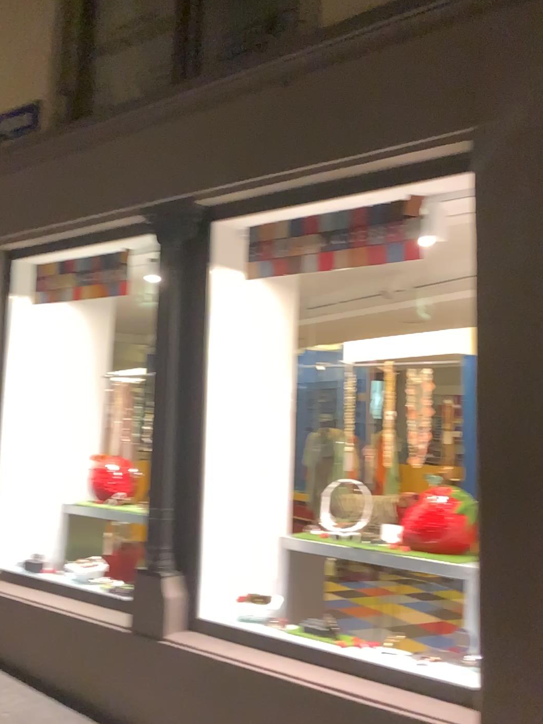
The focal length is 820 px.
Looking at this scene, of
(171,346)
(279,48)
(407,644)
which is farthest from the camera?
(171,346)

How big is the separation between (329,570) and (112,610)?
129cm

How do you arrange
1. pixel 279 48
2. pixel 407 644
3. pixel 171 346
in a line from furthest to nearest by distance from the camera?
1. pixel 171 346
2. pixel 279 48
3. pixel 407 644

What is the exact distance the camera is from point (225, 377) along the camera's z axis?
469 centimetres

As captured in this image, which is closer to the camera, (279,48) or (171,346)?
(279,48)

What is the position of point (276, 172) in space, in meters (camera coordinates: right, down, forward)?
(0.02, -0.92, 3.95)

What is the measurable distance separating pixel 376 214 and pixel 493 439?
1.29m

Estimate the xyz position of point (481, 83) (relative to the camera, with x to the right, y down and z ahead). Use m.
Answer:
(0.84, -1.12, 3.23)

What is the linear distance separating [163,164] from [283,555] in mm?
2273

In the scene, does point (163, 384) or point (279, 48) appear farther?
point (163, 384)

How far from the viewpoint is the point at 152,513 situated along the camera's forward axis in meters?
4.51

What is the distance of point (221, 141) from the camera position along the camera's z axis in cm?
421

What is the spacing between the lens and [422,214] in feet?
12.3

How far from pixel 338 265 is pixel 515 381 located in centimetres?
115

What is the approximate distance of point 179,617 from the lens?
4365mm

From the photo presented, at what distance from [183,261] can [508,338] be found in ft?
6.73

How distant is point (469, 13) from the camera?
3.27 meters

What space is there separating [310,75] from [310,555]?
248cm

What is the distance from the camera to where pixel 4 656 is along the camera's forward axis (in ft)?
16.9

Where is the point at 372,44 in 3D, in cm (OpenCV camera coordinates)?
(45, -142, 358)

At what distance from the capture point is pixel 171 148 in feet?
14.7

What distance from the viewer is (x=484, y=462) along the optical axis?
3.12 m
